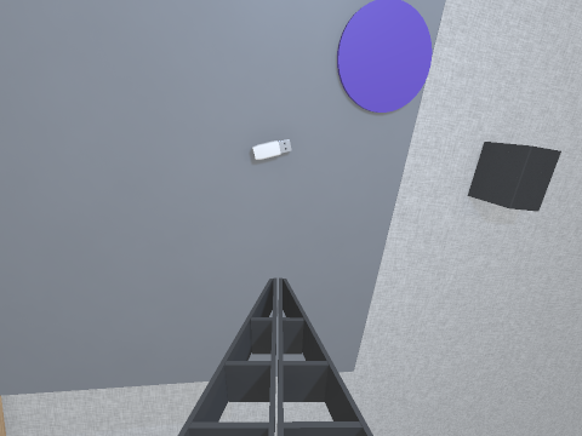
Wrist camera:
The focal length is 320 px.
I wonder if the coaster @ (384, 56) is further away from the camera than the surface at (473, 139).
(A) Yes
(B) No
(B) No
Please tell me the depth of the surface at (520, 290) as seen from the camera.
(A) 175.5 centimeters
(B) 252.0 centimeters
(A) 175.5 centimeters
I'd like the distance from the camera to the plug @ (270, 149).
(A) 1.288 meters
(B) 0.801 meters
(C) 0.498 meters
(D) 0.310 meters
(D) 0.310 meters
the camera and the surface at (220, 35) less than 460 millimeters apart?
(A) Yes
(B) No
(A) Yes
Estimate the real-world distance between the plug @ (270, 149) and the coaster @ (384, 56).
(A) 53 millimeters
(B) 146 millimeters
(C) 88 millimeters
(B) 146 millimeters
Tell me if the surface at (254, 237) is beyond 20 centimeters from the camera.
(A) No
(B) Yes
(B) Yes
